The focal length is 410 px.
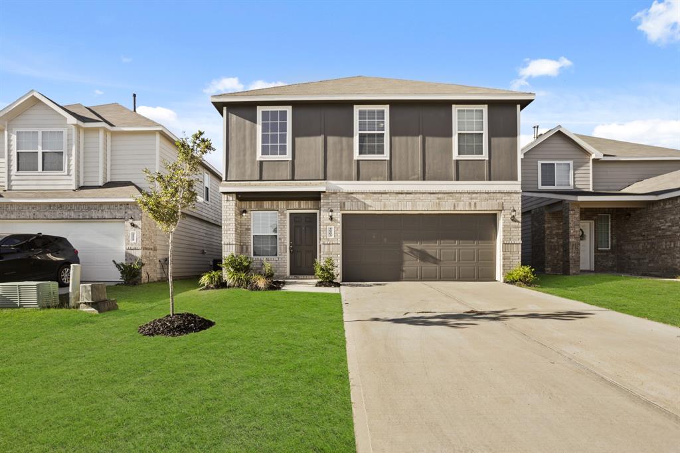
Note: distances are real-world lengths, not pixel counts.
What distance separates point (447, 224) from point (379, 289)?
3.60m

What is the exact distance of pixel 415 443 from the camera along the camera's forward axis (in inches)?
134

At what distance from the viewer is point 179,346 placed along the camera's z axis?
5969mm

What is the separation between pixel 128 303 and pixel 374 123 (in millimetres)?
8960

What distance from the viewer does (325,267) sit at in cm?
1247

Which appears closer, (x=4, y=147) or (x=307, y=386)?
(x=307, y=386)

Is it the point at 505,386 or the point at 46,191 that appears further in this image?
the point at 46,191

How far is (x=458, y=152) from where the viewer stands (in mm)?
13352

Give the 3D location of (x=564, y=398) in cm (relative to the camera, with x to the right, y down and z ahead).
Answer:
(237, 181, 427)

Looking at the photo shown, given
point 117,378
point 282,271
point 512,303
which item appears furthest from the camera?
point 282,271

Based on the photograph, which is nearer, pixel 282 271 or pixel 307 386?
pixel 307 386

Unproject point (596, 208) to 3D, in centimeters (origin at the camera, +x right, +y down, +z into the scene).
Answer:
(1120, -77, 1767)

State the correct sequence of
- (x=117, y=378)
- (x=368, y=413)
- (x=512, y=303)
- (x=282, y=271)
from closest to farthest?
(x=368, y=413)
(x=117, y=378)
(x=512, y=303)
(x=282, y=271)

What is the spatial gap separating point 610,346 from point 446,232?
760 centimetres

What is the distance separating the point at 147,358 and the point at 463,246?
1055 centimetres

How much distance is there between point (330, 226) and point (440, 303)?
482 centimetres

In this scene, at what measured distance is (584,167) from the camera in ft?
61.0

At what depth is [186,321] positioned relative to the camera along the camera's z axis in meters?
7.07

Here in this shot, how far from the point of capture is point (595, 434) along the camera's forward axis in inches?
139

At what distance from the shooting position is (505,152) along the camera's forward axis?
13.3 m

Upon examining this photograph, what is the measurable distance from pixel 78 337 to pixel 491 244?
11.7 meters

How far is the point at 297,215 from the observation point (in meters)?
13.9

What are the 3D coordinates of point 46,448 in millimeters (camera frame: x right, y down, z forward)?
(-2379, 1798, 3279)
